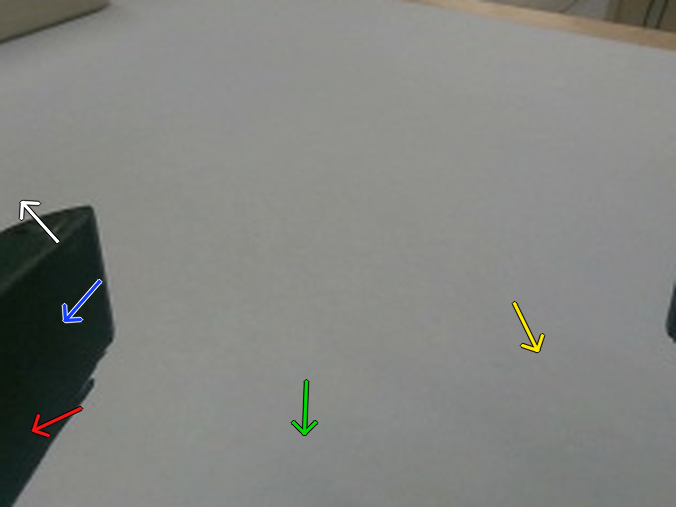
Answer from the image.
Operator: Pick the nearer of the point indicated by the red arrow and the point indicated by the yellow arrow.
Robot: point indicated by the red arrow
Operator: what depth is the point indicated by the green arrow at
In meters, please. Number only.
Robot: 0.171
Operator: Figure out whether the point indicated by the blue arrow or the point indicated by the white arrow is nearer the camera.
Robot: point indicated by the blue arrow
